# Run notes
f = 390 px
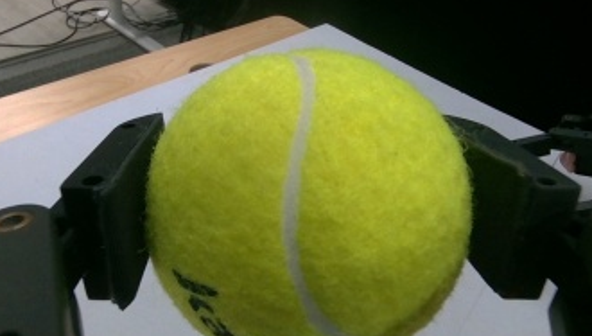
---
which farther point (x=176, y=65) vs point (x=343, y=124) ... point (x=176, y=65)
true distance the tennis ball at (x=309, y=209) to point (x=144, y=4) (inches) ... 98.7
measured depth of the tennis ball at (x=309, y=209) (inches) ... 2.5
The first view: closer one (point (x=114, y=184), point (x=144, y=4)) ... point (x=114, y=184)
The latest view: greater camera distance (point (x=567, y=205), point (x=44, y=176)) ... point (x=44, y=176)
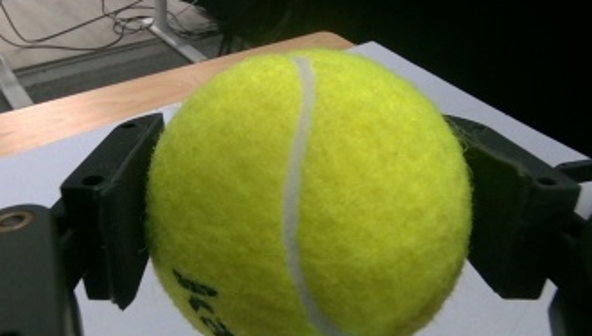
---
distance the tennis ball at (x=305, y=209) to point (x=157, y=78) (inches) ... 20.4
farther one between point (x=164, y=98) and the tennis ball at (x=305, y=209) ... point (x=164, y=98)
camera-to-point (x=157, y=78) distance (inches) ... 20.7
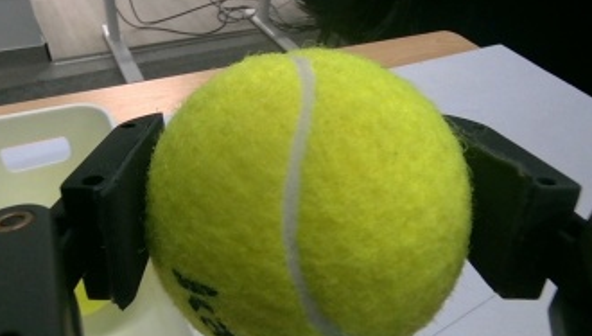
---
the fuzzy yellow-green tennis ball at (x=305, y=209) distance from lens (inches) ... 2.5
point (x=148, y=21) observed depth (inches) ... 79.0
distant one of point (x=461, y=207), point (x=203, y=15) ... point (x=203, y=15)
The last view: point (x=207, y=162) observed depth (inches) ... 2.7
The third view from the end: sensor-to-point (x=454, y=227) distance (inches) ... 2.9
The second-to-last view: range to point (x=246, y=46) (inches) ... 81.2
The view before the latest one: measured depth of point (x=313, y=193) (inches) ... 2.5
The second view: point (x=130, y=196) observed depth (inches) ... 3.1
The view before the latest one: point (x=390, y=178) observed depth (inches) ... 2.6
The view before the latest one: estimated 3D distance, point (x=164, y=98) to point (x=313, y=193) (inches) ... 18.7
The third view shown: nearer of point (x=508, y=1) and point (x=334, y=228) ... point (x=334, y=228)
